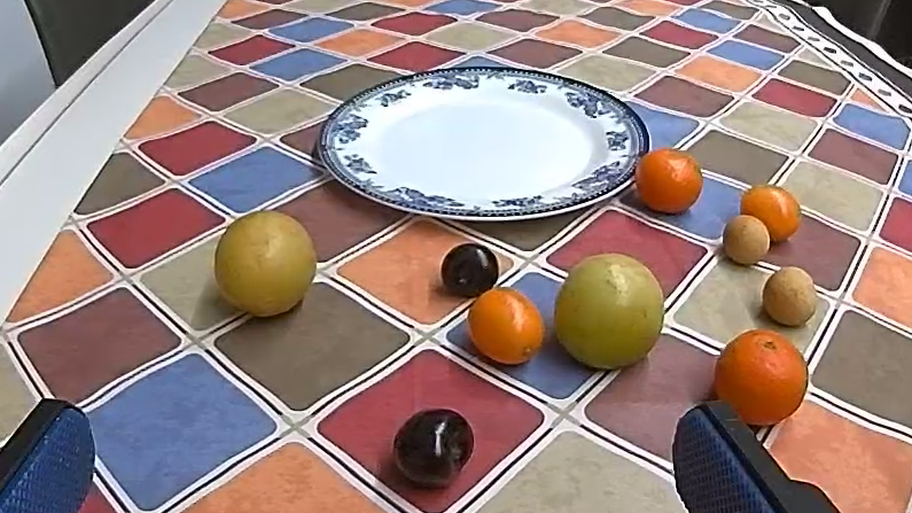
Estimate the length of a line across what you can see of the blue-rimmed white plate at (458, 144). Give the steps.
True size ≈ 21.4 cm
Edges: (320, 143), (648, 143)
Size in pixels = 648 - 320 = 328 px
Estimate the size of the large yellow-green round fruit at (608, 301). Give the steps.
True size ≈ 4.8 cm
Edges: (608, 254), (608, 368)
Size in pixels = 368 - 254 = 114 px
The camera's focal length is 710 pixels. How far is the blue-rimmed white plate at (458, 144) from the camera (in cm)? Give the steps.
Distance from the camera = focal length × true size / size in pixels = 710 × 21.4 / 328 = 46.3 cm
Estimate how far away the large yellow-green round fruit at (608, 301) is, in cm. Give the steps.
Distance from the camera = focal length × true size / size in pixels = 710 × 4.8 / 114 = 29.9 cm
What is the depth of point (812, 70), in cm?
57.6
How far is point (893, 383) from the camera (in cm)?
25.5
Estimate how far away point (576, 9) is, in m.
0.732
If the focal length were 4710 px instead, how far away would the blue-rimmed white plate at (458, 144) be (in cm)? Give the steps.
Distance from the camera = focal length × true size / size in pixels = 4710 × 21.4 / 328 = 307.3 cm
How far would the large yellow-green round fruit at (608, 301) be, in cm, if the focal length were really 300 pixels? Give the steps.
Distance from the camera = focal length × true size / size in pixels = 300 × 4.8 / 114 = 12.6 cm
